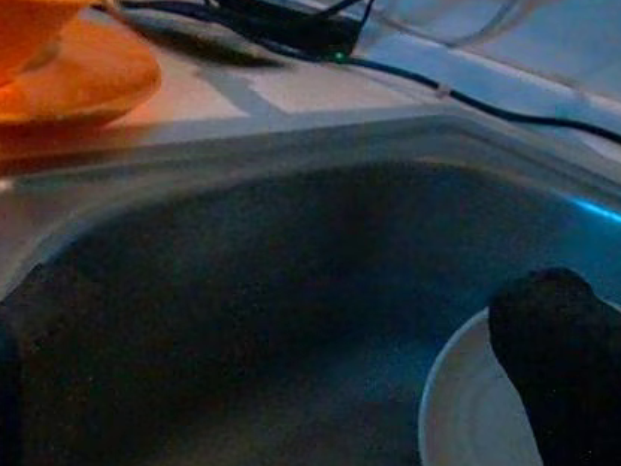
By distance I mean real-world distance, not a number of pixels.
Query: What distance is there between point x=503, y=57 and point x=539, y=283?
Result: 43.7 centimeters
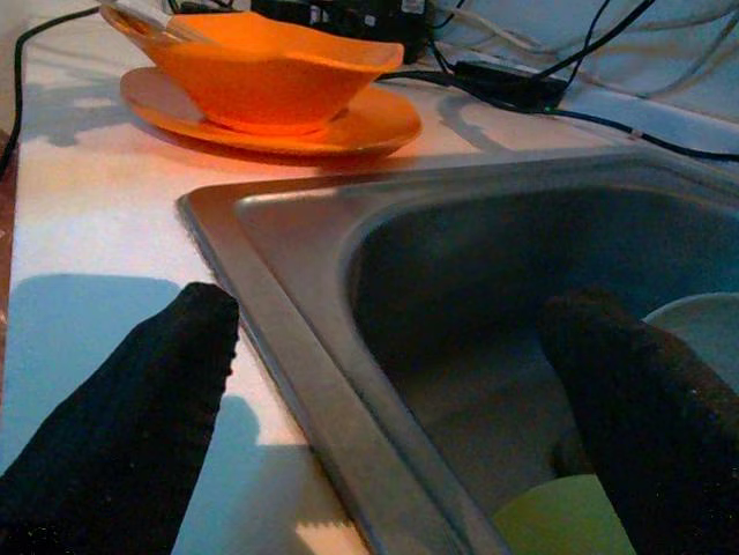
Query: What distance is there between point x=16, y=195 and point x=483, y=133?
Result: 35.1 centimeters
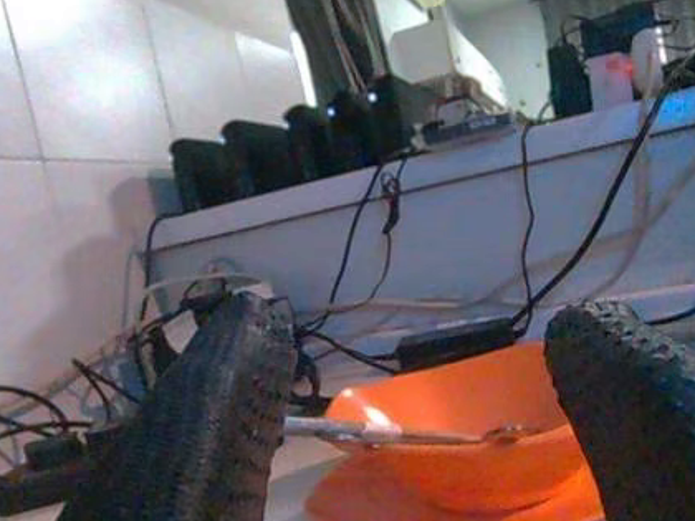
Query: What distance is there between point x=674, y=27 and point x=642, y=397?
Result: 75.9 centimeters
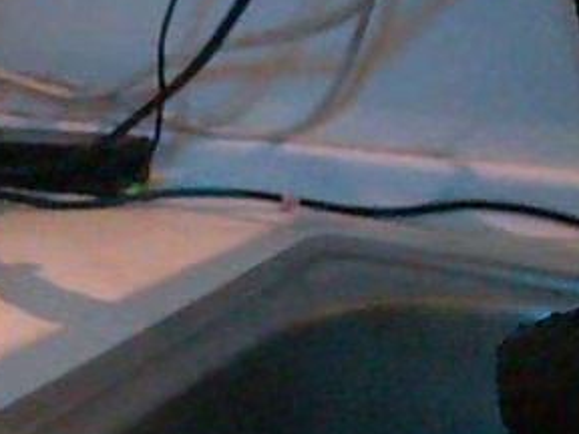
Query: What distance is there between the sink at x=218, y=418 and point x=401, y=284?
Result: 12.7 centimeters
